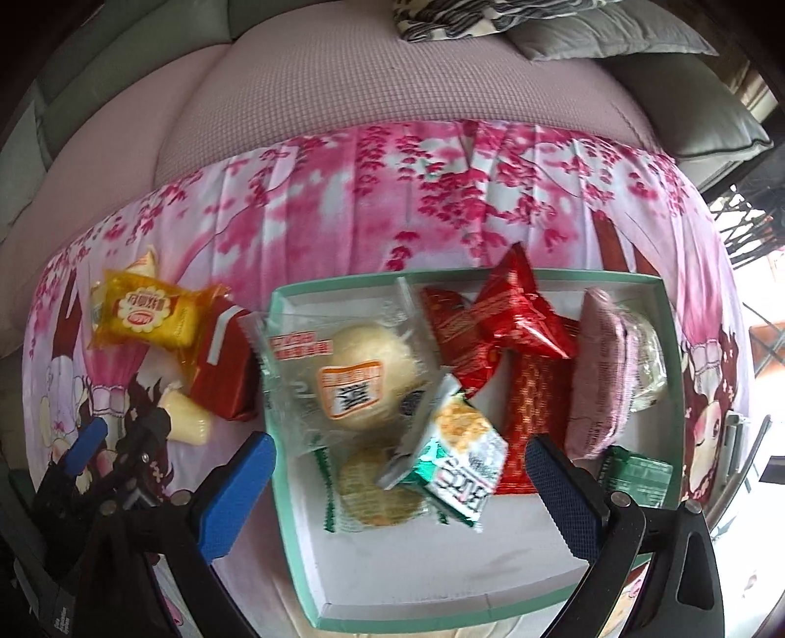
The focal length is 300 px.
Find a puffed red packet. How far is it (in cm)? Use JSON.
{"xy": [472, 357], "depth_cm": 15.8}
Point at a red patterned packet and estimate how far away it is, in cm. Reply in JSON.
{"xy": [510, 313], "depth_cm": 14.3}
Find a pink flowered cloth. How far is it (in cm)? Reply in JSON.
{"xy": [410, 193], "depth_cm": 21.3}
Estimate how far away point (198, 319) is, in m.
0.180
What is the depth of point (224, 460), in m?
0.183
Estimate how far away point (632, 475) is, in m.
0.150
